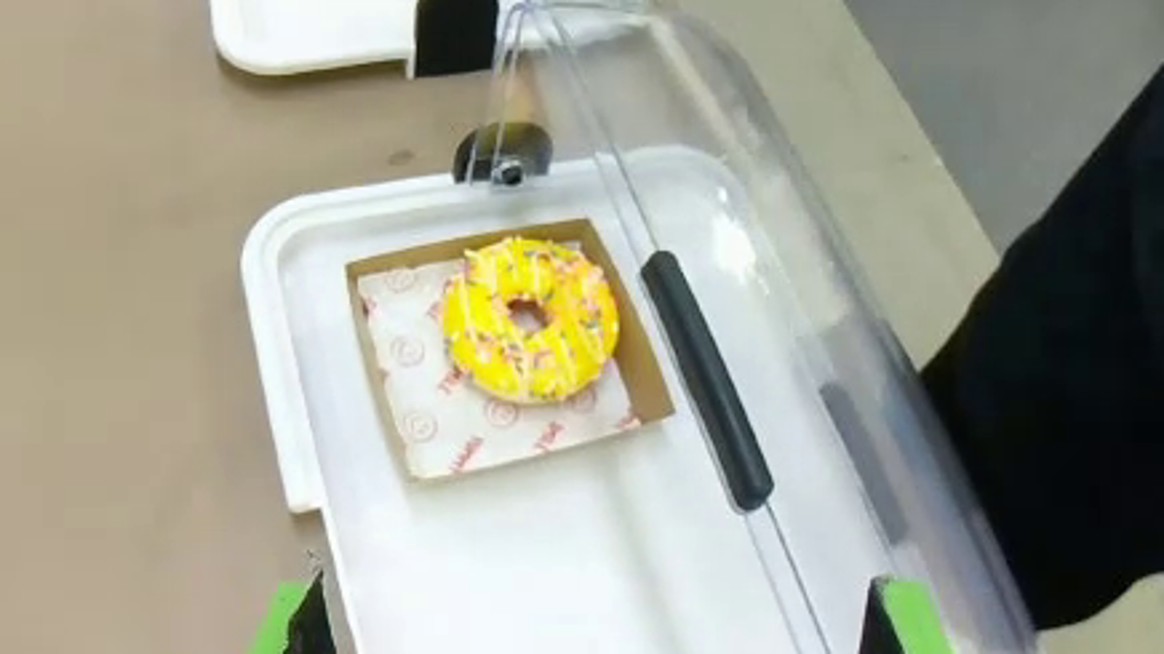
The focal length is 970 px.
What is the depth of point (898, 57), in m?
2.18
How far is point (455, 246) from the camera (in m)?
0.53
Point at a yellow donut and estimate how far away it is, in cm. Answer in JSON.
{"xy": [519, 367], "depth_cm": 49.0}
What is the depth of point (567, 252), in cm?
52.4
